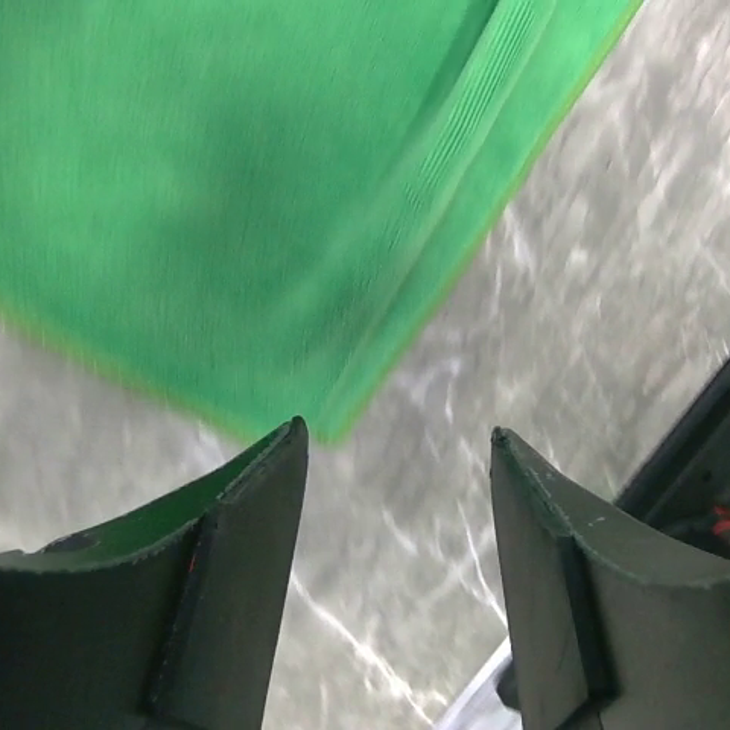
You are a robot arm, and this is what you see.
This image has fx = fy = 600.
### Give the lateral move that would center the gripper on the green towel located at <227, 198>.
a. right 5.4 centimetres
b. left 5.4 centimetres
b

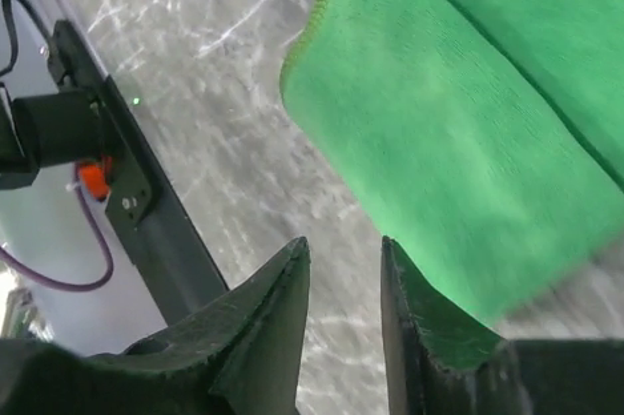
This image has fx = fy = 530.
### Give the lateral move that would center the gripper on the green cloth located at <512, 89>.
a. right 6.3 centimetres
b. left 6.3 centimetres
a

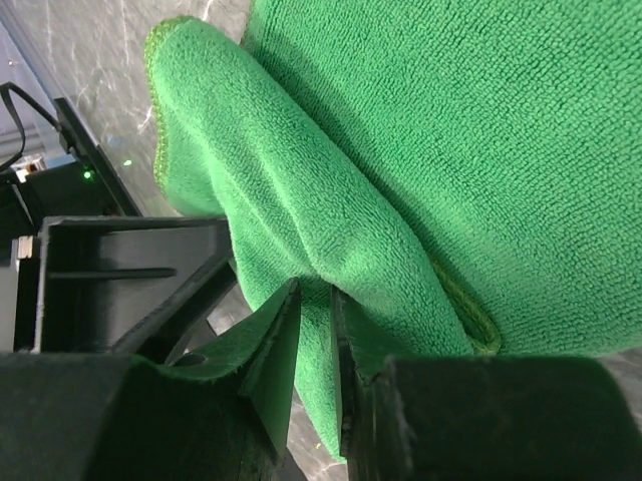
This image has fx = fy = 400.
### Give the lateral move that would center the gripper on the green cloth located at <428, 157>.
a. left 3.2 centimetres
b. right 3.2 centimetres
b

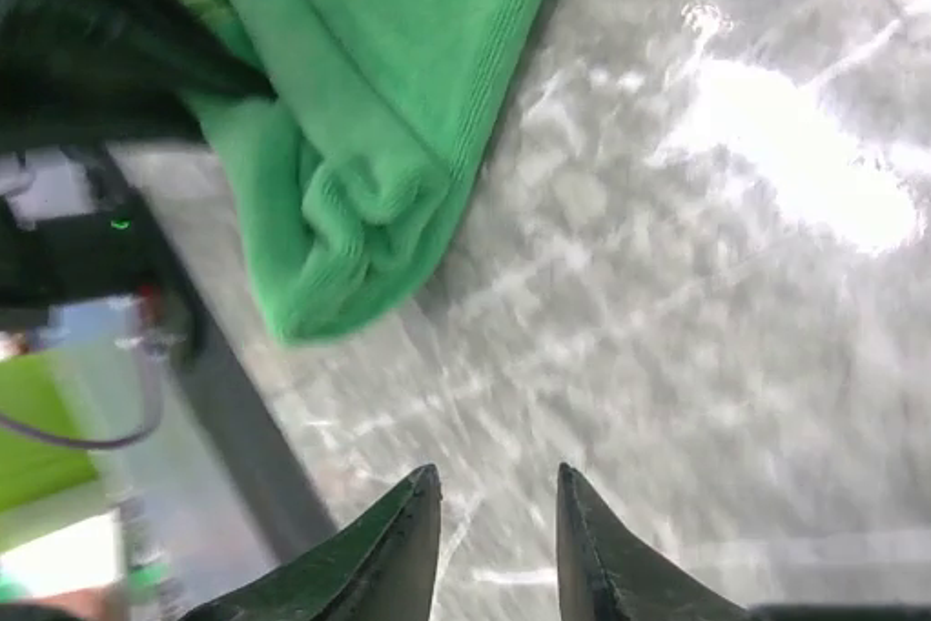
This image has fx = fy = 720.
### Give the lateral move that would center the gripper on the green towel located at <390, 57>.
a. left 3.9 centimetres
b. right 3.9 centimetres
a

